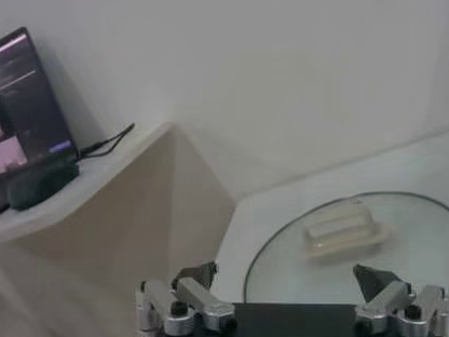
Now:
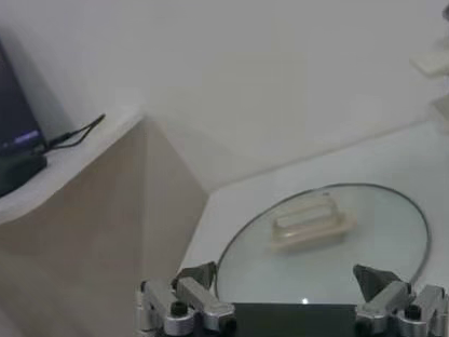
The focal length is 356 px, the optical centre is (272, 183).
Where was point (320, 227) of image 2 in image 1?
[353, 237]
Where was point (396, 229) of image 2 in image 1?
[435, 240]
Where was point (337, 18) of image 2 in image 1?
[367, 22]
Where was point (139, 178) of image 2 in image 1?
[167, 187]
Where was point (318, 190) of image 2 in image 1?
[351, 199]
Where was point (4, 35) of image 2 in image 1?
[42, 48]
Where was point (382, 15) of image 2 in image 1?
[415, 17]
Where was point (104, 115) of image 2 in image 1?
[133, 124]
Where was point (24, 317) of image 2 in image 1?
[55, 322]
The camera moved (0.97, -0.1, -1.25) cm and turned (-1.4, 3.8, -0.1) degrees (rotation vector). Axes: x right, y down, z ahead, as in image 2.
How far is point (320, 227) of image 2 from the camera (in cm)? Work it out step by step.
Same point in image 1: (353, 237)
Lens distortion: small
Without the rotation = (353, 237) rotated by (1.4, -3.8, 0.1) degrees = (328, 228)
Disparity in x = 328 - 320 = 8 px, too small to triangulate
Estimated depth: about 43.9 cm
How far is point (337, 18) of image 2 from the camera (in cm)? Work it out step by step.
Same point in image 1: (367, 22)
Lens distortion: small
Without the rotation = (367, 22) rotated by (1.4, -3.8, 0.1) degrees = (343, 14)
Disparity in x = 343 - 337 = 6 px, too small to triangulate
Estimated depth: about 58.5 cm
